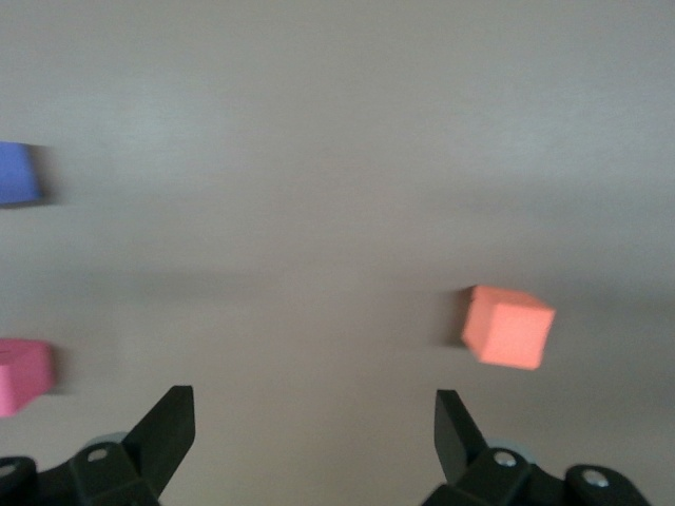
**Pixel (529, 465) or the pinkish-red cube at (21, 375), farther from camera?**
The pinkish-red cube at (21, 375).

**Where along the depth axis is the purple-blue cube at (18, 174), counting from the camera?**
Around 41.5 cm.

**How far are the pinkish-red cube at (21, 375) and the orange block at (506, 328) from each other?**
Around 50.9 cm.

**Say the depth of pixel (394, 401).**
Around 48.1 cm.

